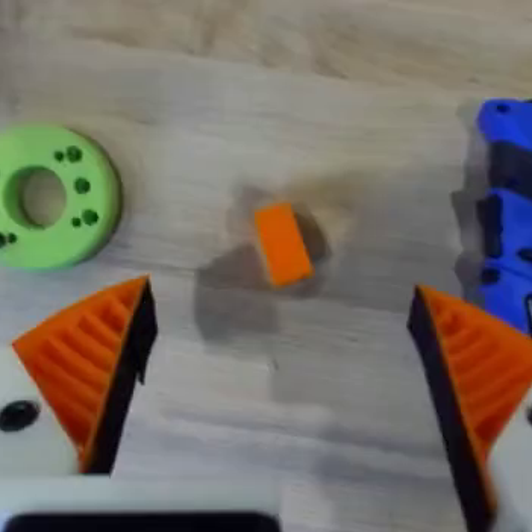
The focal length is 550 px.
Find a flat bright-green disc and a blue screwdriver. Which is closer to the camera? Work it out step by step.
Flat bright-green disc: at (41, 197), depth ≈ 34.4 cm
Blue screwdriver: at (522, 259), depth ≈ 30.8 cm
Comparison: 30.8 < 34.4
Closer to the camera: blue screwdriver
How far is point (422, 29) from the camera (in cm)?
33.7
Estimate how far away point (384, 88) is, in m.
0.340
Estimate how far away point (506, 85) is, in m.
0.338
